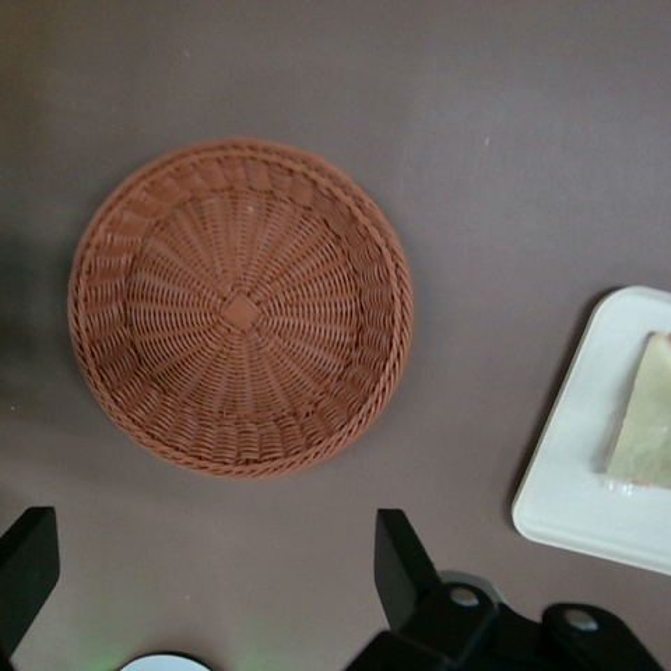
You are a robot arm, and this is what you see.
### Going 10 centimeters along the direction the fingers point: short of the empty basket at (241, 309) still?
Yes.

